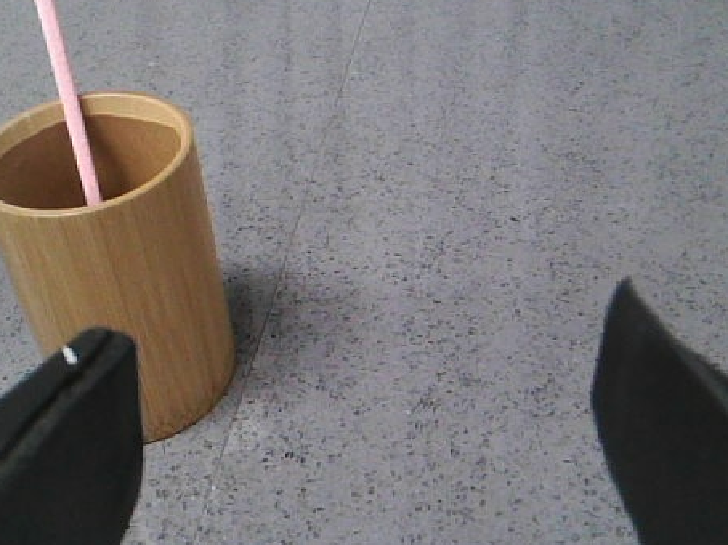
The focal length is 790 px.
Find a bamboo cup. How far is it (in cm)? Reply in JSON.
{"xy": [129, 265], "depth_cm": 28.6}
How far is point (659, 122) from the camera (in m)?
0.516
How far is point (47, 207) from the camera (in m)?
0.333
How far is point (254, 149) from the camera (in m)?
0.519
